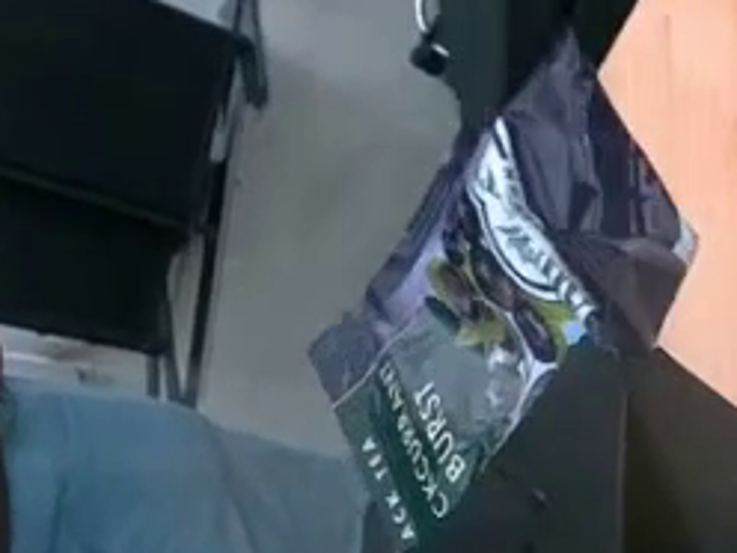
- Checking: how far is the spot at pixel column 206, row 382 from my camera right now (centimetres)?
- Its depth is about 235.9 cm.
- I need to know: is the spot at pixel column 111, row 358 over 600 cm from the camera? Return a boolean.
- false
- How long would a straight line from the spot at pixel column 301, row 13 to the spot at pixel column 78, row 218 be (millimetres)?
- Around 728 mm, point to point.
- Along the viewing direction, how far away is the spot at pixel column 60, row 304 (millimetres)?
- About 2358 mm from the camera.
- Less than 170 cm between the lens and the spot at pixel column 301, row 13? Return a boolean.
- false
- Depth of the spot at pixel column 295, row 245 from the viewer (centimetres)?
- Looks like 219.6 cm.
